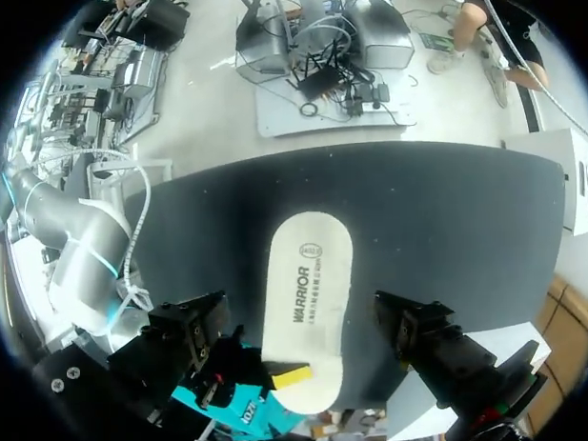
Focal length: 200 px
At what distance from the camera does point (471, 241) appear (mm)? Reply in plain English.
Answer: Close to 229 mm.
What's the distance to point (400, 171) from the camera position (mm)? Reply in plain English.
Answer: Maybe 246 mm.
Point (169, 280) — depth (mm)? Reply in plain English.
Answer: Roughly 434 mm from the viewpoint.
point (283, 76) vs point (171, 210), which is further away
Reply in plain English.
Answer: Point (283, 76) is further away.
Guess how far point (352, 81) is from the lens. Measure in mm. Reply in plain English.
Answer: It's about 742 mm away.
So how far away from us is point (358, 235) in this picture (mm)? Reply in plain English.
Answer: Point (358, 235) sits about 282 mm away.
Find the real distance, not the image one, between point (352, 81) and point (283, 76). Measure in mm. Reply in plain English.
Answer: Just about 340 mm.
Give the 3D distance separating point (358, 235) and point (171, 210). Measure in mm. Reply in plain English.
Answer: 375 mm
